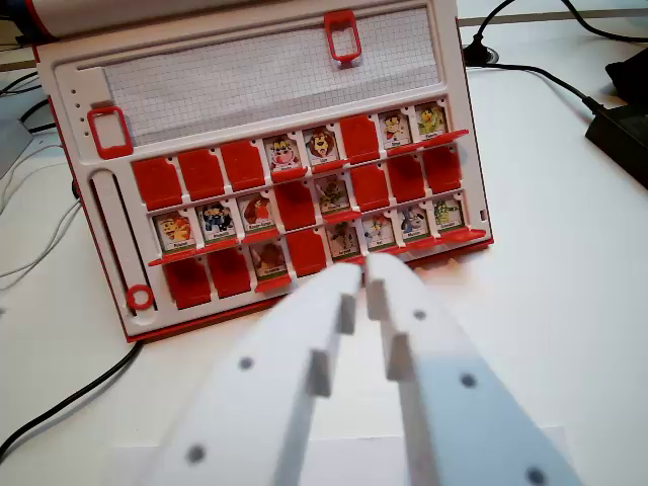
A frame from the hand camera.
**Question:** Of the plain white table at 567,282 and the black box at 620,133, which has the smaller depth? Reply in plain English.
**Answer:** The plain white table is nearer.

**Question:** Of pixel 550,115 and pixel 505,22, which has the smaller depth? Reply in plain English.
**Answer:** Pixel 550,115 is nearer.

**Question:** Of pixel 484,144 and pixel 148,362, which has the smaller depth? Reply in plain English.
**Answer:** Pixel 148,362 is nearer.

